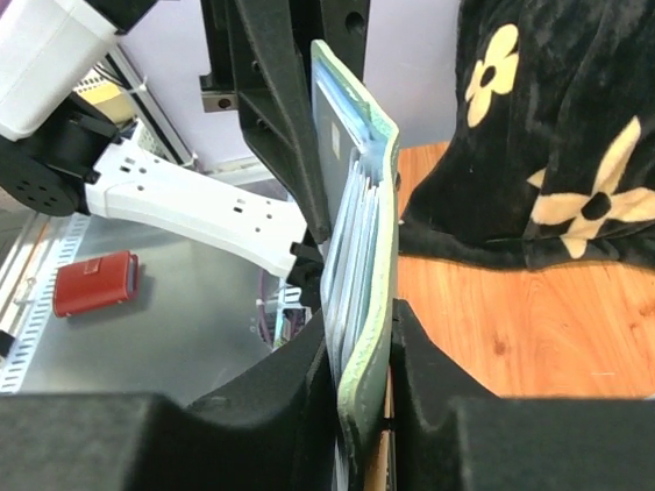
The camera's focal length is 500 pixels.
The z-distance from the camera to point (541, 132) is 484 mm.
The 3D distance between point (541, 132) and point (642, 347) comes to 243 mm.
Seen from the camera, point (109, 175) lies at a depth of 466 mm.
Looking at point (642, 347) and point (474, 33), the one further back is point (474, 33).
The camera's distance to point (279, 272) comes out to 501 mm.
